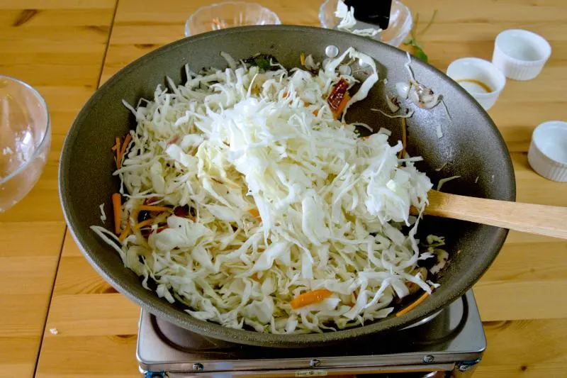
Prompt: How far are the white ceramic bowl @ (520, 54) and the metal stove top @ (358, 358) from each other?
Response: About 455 mm

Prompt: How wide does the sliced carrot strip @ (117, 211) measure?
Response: About 6 mm

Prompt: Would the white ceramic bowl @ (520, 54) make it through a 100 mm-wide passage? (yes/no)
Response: Yes

